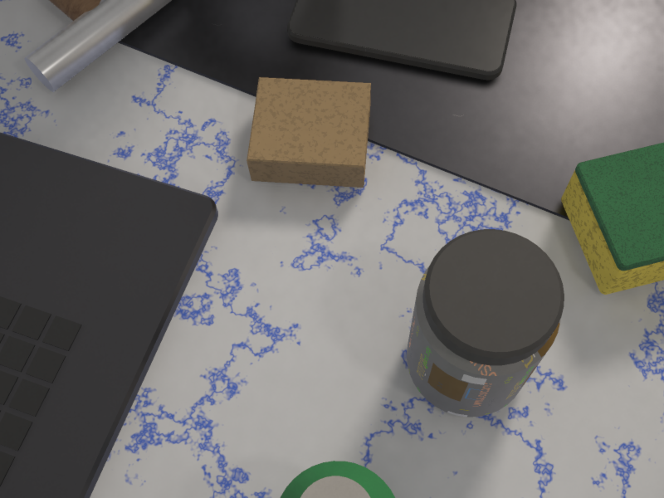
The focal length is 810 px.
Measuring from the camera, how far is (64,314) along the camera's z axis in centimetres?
45.1

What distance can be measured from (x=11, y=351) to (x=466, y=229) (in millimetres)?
265

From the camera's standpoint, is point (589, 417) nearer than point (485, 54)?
Yes

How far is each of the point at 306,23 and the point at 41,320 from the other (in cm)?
25.1

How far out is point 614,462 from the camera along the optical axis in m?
0.421

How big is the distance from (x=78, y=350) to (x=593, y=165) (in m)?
0.299

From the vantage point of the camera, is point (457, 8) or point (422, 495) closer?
point (422, 495)

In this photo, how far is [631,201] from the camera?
43.4 cm

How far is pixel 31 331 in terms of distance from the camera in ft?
1.465

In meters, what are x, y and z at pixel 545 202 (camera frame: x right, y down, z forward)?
(0.127, -0.028, 0.482)

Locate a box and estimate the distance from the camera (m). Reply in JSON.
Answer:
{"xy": [310, 132], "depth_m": 0.477}

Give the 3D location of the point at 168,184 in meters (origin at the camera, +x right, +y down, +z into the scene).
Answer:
(-0.098, -0.038, 0.485)

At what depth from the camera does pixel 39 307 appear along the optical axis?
1.487ft

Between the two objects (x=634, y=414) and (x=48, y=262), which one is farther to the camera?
(x=48, y=262)

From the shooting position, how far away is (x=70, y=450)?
420 mm

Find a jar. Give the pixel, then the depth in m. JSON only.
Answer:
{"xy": [483, 321], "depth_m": 0.345}

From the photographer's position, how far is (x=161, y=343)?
45.5 centimetres

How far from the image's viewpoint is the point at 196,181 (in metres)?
0.498

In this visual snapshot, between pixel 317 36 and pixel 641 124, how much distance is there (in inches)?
8.33
